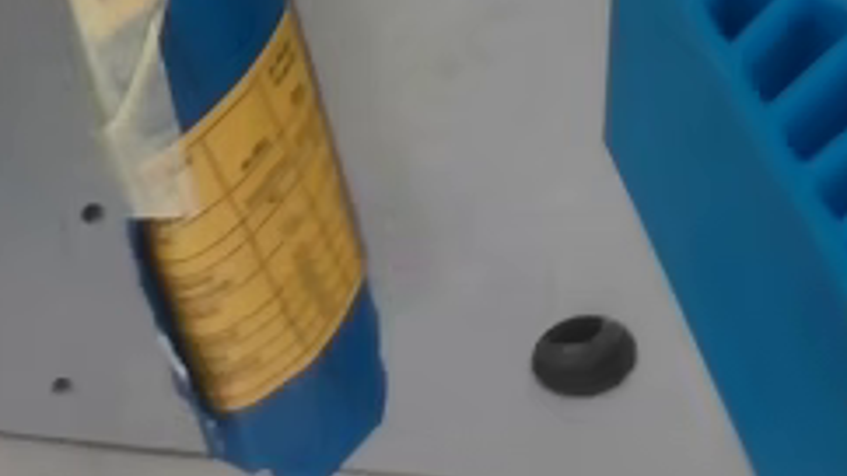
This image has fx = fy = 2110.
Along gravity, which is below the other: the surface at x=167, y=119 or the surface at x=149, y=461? the surface at x=149, y=461
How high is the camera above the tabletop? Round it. 29 centimetres
